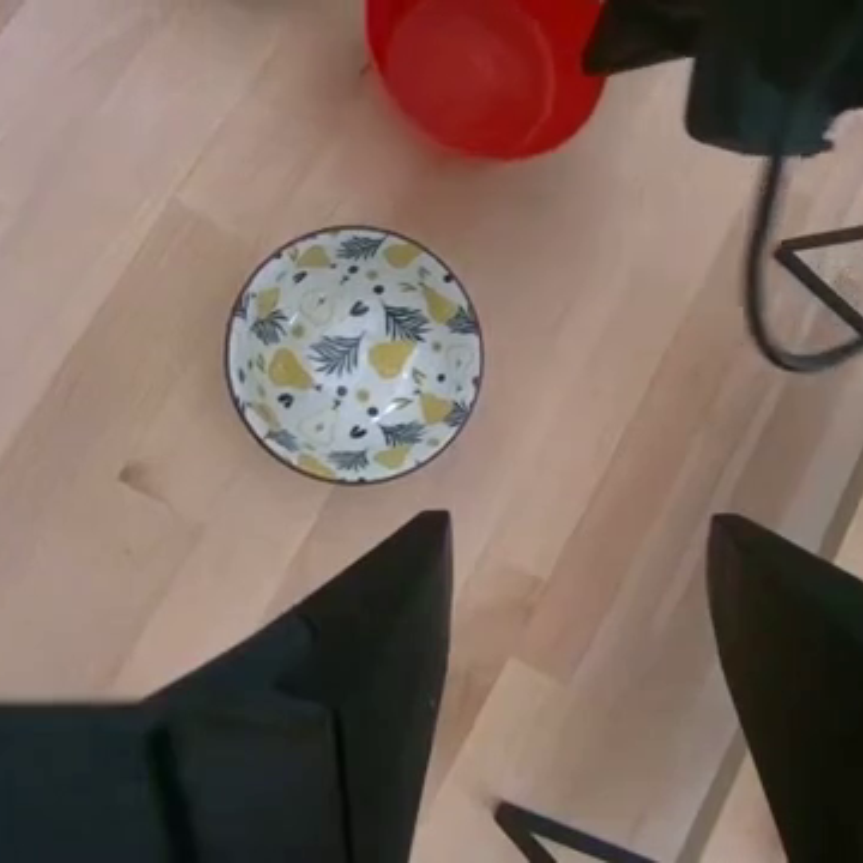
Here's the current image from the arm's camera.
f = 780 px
L/R of the red bowl at pixel [478, 58] w.r.t. gripper = left
end effector to the red bowl at pixel [478, 58] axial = 36 cm
the patterned bowl at pixel [355, 332] depth (from camera) = 41 cm
TCP lateral offset to the patterned bowl at pixel [355, 332] = left 9 cm
